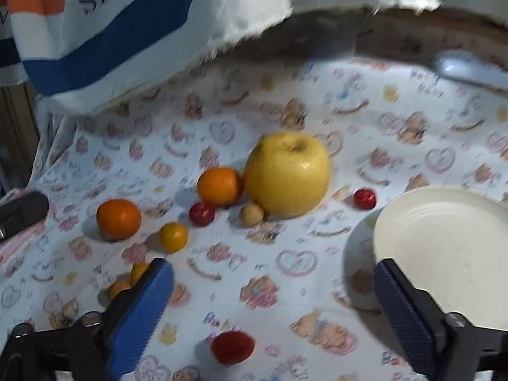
**To bring the red cherry tomato at pixel (x=364, y=198) horizontally closer to the big yellow fruit at pixel (x=287, y=173), is moving it rightward in the image the wrong way?**
Yes.

**If the plate at pixel (x=460, y=246) must leave the photo by the nearest side, which way does it travel, left or right?**
Right.

**If the red cherry tomato at pixel (x=364, y=198) and the big yellow fruit at pixel (x=287, y=173) were packed in a box in reverse order from how the photo shows them, which side would the red cherry tomato at pixel (x=364, y=198) be on, left or right?**
Left.

**In a 1x2 grid whose cells are indexed by increasing x, which cell contains the plate at pixel (x=460, y=246), column 0 or column 1?**
Column 1.

